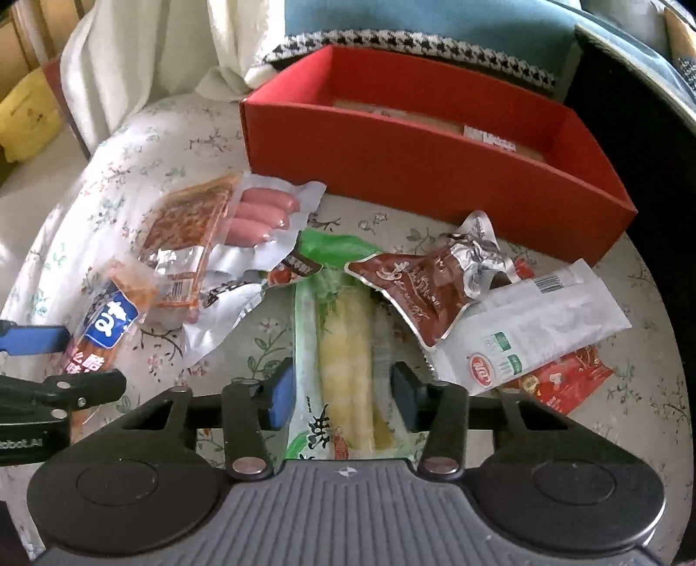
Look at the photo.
<question>How far apart are the spot at pixel 168,86 and the spot at pixel 312,399 in real space, point to point? (in centimeters) Leave out the unit.</question>
<answer>44.6</answer>
<question>What depth does the camera see the spot at pixel 264,177 at? (in centimeters) Leave out the unit.</question>
<answer>23.5</answer>
<question>What distance is the spot at pixel 197,326 from the camera at? (in centimeters) Leave out the unit.</question>
<answer>15.6</answer>
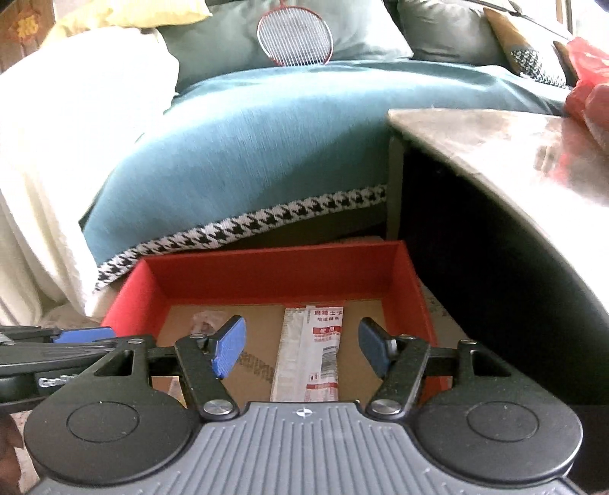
<question>How far apart are the spot at pixel 307,28 and the spot at pixel 93,166 in real space, point to point? (in centimeters) Leave out the unit.</question>
<answer>67.7</answer>
<question>What depth does the camera see the spot at pixel 371,302 at? (in centimeters) Leave out the unit.</question>
<answer>29.4</answer>
<question>What distance is the spot at pixel 118,436 from the camera at? (in centimeters) Leave out the unit.</question>
<answer>4.0</answer>
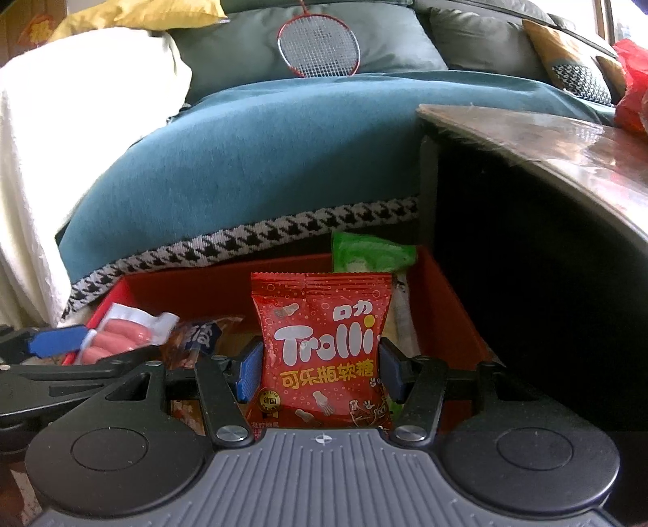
<question>How far apart are the spot at pixel 239,308 and the spot at pixel 419,316 in real space, point to point? (in centimeters) Leave out the unit.</question>
<answer>15.0</answer>
<question>What depth does the camera see the spot at pixel 76,318 at? (in centimeters) Leave out the unit.</question>
<answer>23.5</answer>
<question>What distance is the spot at pixel 463,343 from the camera at? (in centimeters) Leave out the unit.</question>
<answer>16.2</answer>
